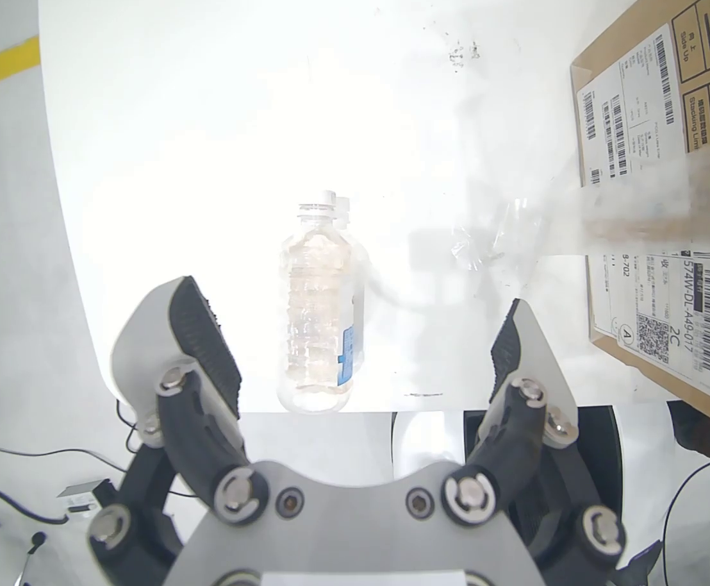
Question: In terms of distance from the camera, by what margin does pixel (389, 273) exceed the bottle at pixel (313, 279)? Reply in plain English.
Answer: 4.7 cm more distance.

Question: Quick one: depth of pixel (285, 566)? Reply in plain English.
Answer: The camera is 4.9 cm from pixel (285, 566).

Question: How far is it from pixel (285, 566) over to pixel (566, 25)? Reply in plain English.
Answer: Roughly 36.4 cm.

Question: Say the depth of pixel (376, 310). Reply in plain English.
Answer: It's roughly 29.1 cm from the lens.

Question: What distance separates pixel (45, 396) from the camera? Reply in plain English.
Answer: I'd estimate 116.4 cm.

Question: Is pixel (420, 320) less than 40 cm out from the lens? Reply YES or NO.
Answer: YES

